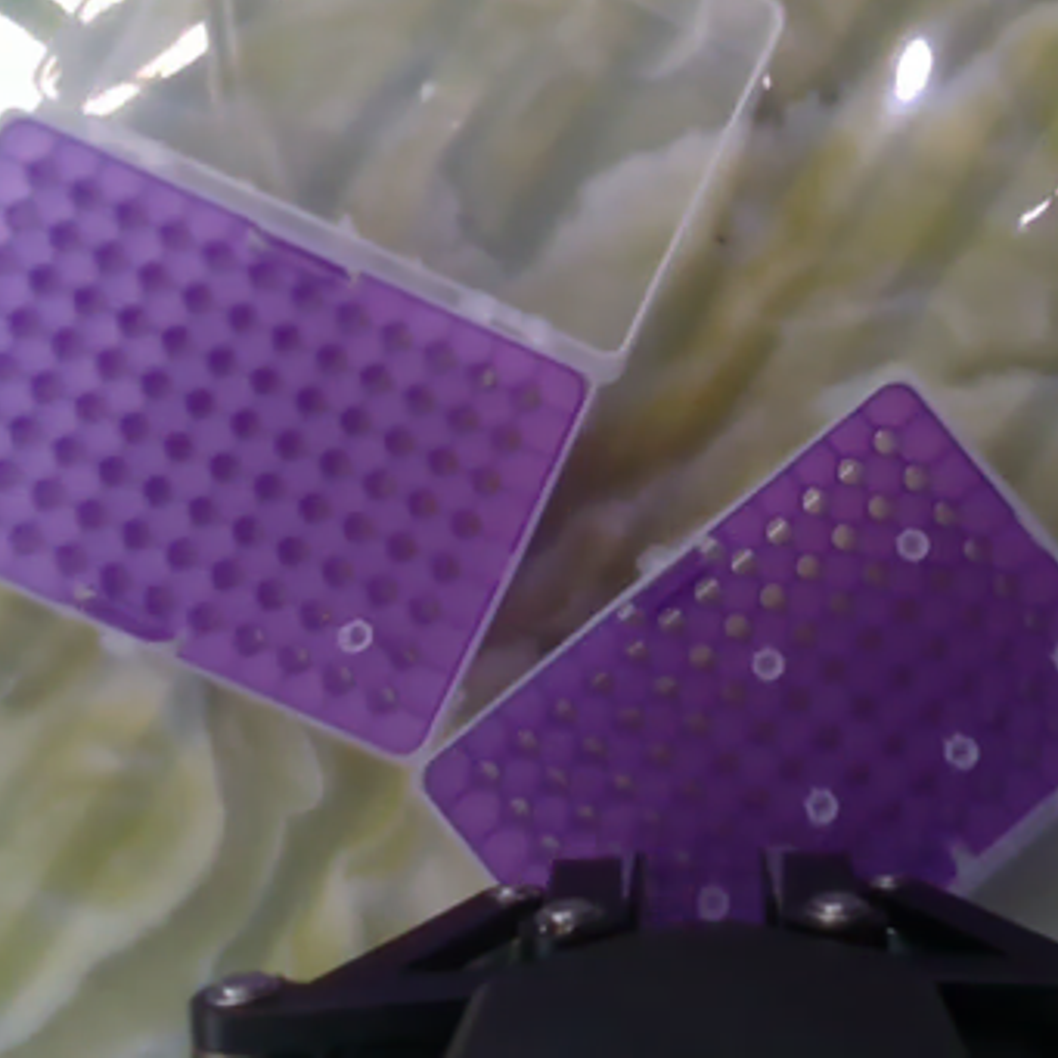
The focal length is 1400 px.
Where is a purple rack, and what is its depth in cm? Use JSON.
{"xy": [184, 426], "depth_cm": 26.1}
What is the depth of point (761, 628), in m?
0.264
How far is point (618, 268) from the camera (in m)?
0.309
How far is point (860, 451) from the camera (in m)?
0.267
